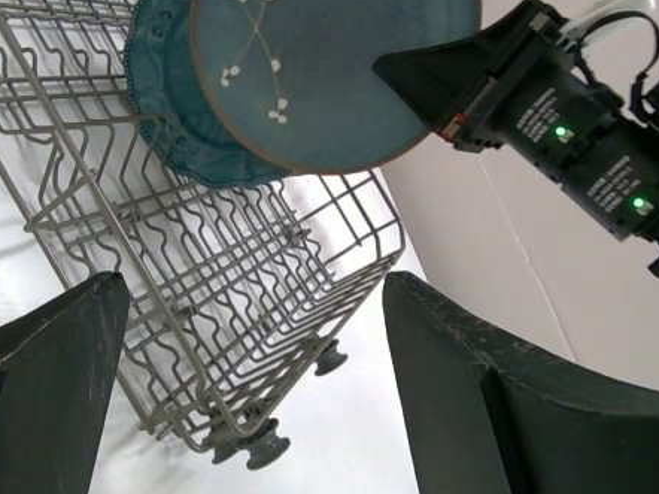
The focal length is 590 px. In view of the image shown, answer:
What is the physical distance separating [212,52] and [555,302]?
68.2 cm

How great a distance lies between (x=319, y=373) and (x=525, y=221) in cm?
59.7

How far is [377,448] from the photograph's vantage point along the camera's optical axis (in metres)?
0.590

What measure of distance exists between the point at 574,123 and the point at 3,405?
0.352m

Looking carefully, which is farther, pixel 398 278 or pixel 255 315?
pixel 255 315

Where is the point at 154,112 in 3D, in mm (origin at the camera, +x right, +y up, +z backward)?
(-154, 118, -497)

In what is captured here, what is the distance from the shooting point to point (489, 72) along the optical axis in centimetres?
37.1

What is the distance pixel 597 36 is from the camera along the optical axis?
1.213ft

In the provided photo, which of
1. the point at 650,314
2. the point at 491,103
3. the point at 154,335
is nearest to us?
the point at 491,103

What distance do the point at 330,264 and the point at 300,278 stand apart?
0.078m

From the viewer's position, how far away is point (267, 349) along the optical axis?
51.5cm

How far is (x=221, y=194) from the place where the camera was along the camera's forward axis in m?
0.559

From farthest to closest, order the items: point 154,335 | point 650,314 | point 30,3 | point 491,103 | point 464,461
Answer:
point 650,314, point 30,3, point 154,335, point 491,103, point 464,461

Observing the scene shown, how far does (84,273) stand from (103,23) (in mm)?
269

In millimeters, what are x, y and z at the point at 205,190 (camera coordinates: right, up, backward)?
(-118, 54, -544)

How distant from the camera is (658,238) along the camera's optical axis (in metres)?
0.356

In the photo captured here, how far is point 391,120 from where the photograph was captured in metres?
0.428

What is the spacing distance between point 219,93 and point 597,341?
0.696 metres

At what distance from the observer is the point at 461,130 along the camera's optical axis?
379 millimetres

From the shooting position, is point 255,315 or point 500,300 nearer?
point 255,315

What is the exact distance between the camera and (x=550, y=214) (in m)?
0.917

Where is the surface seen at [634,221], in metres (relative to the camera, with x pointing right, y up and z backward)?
(0.177, 0.015, -0.354)

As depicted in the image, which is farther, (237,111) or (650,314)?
(650,314)
